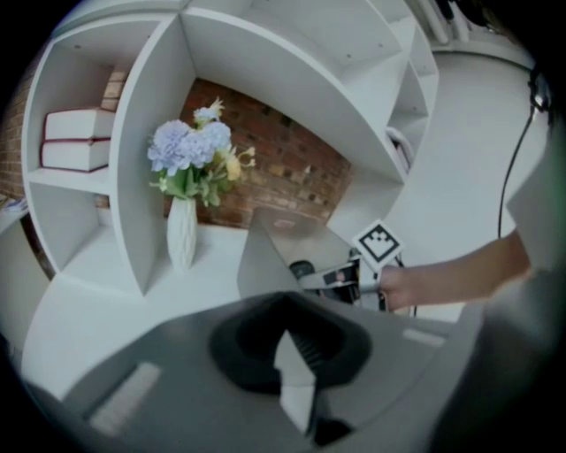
1. Taking 1000 millimetres as the threshold, is the brick wall located at (271,168) beyond it from the camera?
nope
2. Please tell me whether the point at (276,242) or the point at (271,212) is farther from the camera.
point at (276,242)
3. Looking at this photo, what's the depth of the point at (271,149) in millimeters? No need to be exact. Just the number.
438
4. Let me know the depth of the point at (305,136). Measure in millimeters. No need to be exact. Just the number.
456
5. Looking at this photo, what's the depth of the point at (373,226) in millimeters? No need to be exact. Just the number.
199
6. Where along the depth axis is the point at (259,150), counting from the camera in millimeters? No need to be exact. Just the number.
426
7. Find the distance between the point at (271,149) and the brick wall located at (271,168). Measure in millimeters. No need to be exact. Just the number.
72
8. Can you tell how far the point at (240,188) is from the camera in millimeters? No need to be exact. Just the number.
474
